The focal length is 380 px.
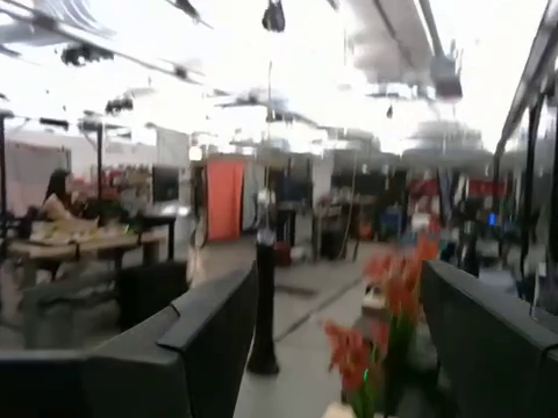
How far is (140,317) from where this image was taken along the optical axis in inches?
132.69

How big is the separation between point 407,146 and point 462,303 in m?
5.32

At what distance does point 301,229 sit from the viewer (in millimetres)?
5897

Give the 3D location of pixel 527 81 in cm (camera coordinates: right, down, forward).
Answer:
(194.9, -100.2, 279.3)

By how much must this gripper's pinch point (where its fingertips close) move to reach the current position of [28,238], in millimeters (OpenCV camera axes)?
(-1994, 215, 3017)

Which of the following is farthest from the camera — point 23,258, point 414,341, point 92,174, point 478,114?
point 478,114

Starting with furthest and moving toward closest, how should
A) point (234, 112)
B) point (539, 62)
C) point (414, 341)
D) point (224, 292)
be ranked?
point (234, 112) > point (539, 62) > point (414, 341) > point (224, 292)

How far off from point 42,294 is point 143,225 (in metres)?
1.06

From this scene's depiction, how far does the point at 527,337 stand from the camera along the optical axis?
0.06m

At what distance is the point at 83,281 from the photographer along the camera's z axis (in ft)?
10.56

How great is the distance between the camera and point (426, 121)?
16.054 ft

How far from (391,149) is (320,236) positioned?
67.00 inches

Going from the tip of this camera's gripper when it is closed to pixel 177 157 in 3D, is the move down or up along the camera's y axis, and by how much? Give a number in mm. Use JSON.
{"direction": "up", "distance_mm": 713}

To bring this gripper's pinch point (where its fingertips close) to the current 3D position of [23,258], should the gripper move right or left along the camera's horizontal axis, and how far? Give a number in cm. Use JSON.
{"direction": "left", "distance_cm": 186.2}

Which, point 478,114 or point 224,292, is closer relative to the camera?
point 224,292

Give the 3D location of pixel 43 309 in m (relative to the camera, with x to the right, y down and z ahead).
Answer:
(-1.802, 0.775, 3.021)

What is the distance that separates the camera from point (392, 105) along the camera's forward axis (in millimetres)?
5007

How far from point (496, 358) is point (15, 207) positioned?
388.6cm

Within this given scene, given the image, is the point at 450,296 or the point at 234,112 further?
the point at 234,112

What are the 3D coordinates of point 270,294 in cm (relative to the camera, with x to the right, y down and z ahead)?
(-5.5, 60.1, 266.0)

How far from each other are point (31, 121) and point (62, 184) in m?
0.62

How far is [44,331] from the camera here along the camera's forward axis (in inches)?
120.52

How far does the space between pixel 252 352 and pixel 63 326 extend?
64.67 inches

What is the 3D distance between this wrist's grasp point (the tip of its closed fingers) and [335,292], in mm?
4655

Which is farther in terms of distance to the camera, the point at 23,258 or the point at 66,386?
the point at 23,258

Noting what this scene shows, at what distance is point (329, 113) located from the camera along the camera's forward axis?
210.22 inches

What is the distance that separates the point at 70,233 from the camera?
127.76 inches
